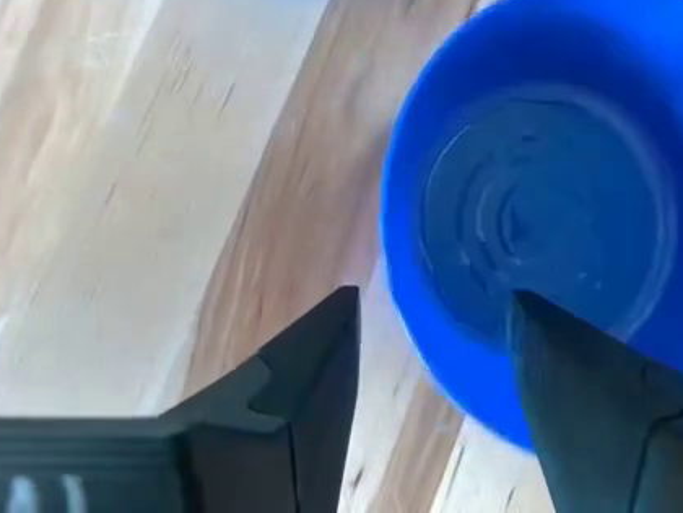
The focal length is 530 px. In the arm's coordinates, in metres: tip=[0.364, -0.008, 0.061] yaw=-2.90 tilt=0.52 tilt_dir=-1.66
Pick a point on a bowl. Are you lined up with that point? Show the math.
Bowl: pixel (620, 206)
Where the gripper would land: (396, 310)
Gap right in the image ≈ 0.069 m
Gap up in the image ≈ 0.032 m
Image right, in the arm's axes = (cos(yaw), sin(yaw)) = (cos(-2.90), sin(-2.90)) = (-0.971, -0.239)
Image up, in the arm's axes = (-sin(yaw), cos(yaw)) = (0.239, -0.971)
Move = gap right × image right + gap up × image up = 0.069 × (-0.971, -0.239) + 0.032 × (0.239, -0.971) = (-0.059, -0.048) m
Target = tip + move = (0.364, -0.008) + (-0.059, -0.048) = (0.305, -0.056) m
Length of the move = √((-0.059)² + (-0.048)²) = 0.076 m
Lined up (within 0.02 m)? 0.076 ≥ 0.02, so no
